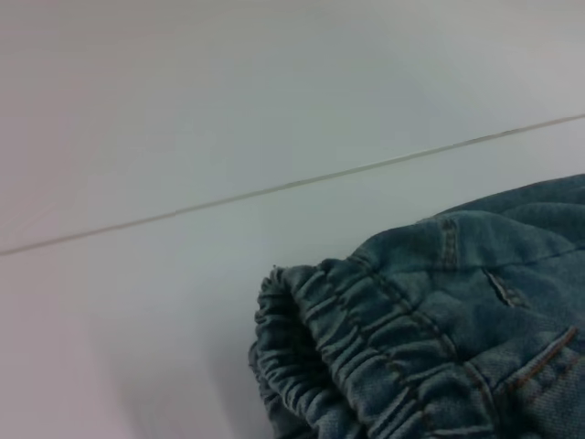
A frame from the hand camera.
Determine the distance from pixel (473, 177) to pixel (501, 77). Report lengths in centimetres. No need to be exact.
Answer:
~16 cm
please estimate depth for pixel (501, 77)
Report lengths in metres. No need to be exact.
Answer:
~0.48 m
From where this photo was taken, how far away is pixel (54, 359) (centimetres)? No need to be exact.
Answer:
~24 cm
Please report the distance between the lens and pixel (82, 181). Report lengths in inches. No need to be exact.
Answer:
~13 in
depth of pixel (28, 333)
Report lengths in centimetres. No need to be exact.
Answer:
~25 cm
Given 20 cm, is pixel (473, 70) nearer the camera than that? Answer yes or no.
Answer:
No
